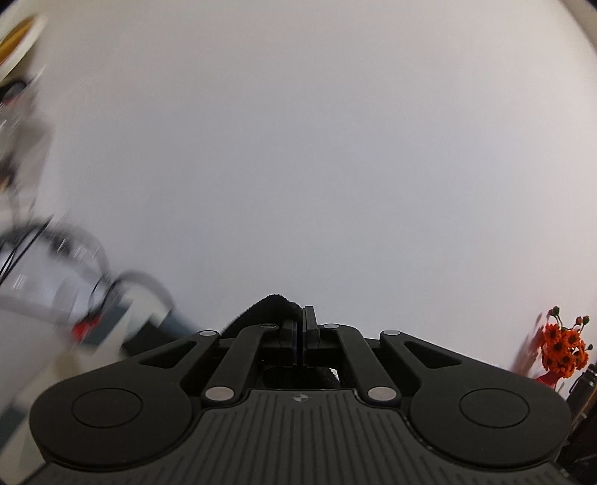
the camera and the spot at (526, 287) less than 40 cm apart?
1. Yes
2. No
2. No
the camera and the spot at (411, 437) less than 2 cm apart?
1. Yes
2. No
2. No
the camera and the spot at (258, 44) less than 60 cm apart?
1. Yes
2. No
1. Yes
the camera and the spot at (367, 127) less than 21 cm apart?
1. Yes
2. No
2. No
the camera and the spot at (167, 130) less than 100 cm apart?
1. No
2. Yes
2. Yes
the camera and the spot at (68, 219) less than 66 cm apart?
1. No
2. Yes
2. Yes
